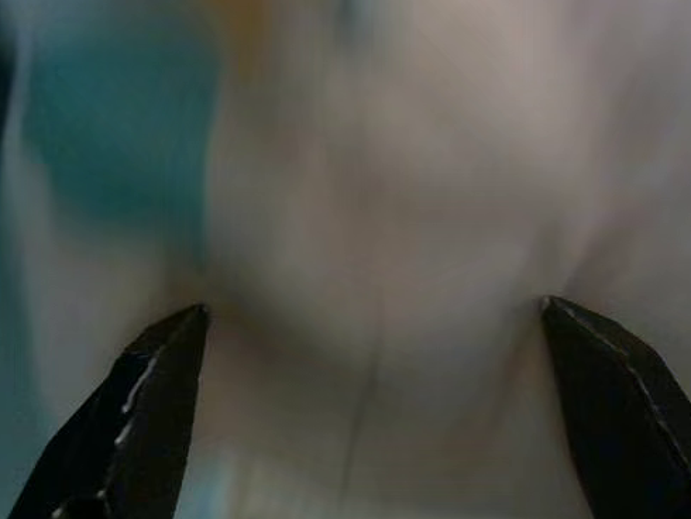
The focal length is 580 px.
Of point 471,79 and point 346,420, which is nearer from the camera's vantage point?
point 471,79

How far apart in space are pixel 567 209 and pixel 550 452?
46 mm

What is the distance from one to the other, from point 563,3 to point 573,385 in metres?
0.061

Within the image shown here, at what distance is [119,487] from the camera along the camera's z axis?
0.072 meters

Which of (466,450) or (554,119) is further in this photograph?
(466,450)

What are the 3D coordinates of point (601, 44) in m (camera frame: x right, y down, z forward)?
(0.039, -0.033, 0.086)

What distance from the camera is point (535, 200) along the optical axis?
0.095 m

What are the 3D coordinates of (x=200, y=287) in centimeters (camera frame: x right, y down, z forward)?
(-2.6, 0.5, 10.4)

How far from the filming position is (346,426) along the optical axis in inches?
4.53

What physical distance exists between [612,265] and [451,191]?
0.133 ft

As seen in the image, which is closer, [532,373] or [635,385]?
[635,385]

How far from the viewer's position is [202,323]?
10.3 cm

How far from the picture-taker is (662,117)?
0.300 ft

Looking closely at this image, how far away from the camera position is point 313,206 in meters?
0.096

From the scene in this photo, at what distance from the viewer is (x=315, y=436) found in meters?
0.117

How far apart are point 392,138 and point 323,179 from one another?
0.52 inches

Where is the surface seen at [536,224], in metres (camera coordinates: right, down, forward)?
(0.032, -0.006, 0.097)

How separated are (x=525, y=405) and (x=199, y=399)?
61 mm

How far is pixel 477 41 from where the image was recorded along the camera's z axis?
0.086 m

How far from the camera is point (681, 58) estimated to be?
0.088m
